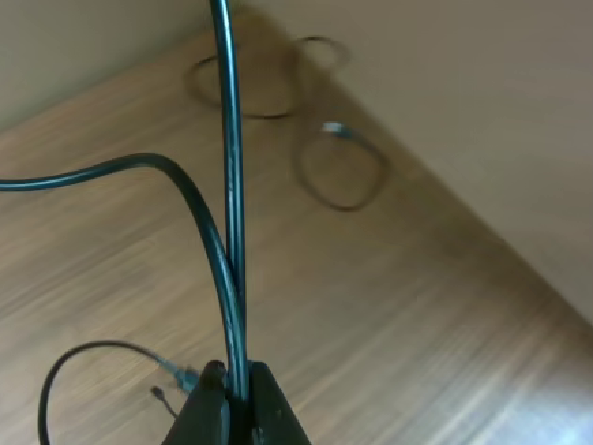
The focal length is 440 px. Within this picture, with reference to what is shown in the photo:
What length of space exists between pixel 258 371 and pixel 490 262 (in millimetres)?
556

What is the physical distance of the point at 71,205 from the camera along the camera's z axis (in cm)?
52.8

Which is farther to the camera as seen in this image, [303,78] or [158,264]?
[303,78]

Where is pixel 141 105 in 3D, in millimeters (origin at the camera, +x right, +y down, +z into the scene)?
(-222, -166, 606)

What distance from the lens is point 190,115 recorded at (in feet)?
2.00

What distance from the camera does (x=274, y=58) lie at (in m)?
0.68

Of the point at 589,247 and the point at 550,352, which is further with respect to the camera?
the point at 550,352

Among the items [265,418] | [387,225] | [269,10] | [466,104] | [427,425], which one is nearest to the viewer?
[265,418]

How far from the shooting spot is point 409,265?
0.56m

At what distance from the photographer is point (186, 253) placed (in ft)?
1.73

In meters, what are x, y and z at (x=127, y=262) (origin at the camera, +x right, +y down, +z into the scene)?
(-0.203, 0.048, 0.510)

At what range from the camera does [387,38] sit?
1.824 ft

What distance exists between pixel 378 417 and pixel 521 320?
8.36 inches

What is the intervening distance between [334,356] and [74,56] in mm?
513

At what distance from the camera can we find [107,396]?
446 mm

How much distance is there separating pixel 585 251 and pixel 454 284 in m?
0.14

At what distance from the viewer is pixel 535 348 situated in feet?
1.79

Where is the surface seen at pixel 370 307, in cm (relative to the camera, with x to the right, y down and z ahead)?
(8.4, 10.0, 53.4)

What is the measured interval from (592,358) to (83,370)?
0.57 meters

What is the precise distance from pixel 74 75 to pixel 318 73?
357 millimetres

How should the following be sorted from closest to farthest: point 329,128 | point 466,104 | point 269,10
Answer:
1. point 466,104
2. point 329,128
3. point 269,10

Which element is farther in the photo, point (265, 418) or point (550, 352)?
point (550, 352)

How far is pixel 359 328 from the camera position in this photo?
52.2 centimetres
